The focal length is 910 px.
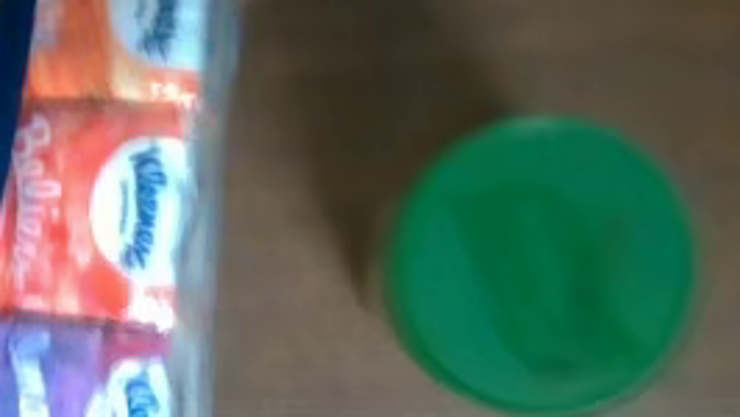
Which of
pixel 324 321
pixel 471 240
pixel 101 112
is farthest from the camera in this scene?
pixel 324 321

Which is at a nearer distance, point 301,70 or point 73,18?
point 73,18

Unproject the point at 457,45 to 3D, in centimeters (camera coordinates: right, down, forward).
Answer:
(2.6, -5.0, 28.8)

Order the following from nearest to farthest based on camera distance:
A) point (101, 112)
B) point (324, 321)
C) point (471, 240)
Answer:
point (471, 240) → point (101, 112) → point (324, 321)

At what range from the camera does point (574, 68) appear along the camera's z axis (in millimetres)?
291

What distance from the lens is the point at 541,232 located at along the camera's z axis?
0.201 meters

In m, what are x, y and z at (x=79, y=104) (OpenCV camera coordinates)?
(-0.073, -0.026, 0.223)

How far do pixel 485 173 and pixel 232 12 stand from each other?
0.108 metres

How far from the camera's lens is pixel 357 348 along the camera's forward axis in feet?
0.918

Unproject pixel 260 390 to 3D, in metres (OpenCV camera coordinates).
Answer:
(-0.034, 0.057, 0.276)

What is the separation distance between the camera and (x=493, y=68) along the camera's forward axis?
289mm

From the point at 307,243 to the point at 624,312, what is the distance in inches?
4.27

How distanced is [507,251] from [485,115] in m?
0.095

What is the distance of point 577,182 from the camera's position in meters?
0.202

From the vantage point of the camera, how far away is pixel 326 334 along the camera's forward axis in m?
0.279

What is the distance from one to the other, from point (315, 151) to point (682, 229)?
11.7 cm

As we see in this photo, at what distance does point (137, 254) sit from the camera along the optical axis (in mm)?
220

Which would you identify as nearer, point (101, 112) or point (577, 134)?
point (577, 134)

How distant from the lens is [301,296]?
0.917 feet

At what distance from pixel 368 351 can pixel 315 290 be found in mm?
25

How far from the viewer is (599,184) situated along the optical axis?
202mm

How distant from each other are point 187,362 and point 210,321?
0.112 feet

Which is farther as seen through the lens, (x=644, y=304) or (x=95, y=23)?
(x=95, y=23)
